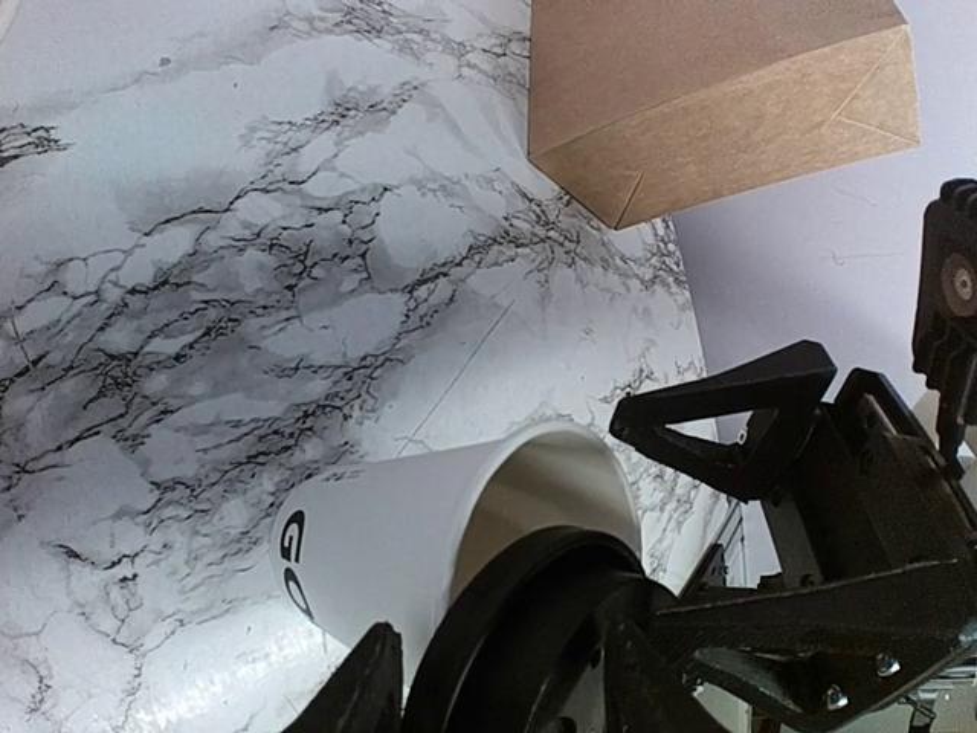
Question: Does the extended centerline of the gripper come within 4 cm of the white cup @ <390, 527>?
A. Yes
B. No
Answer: A. Yes

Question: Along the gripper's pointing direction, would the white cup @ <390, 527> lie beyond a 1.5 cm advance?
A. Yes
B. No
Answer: A. Yes

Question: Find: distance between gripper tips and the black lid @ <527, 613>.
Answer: 1 cm.

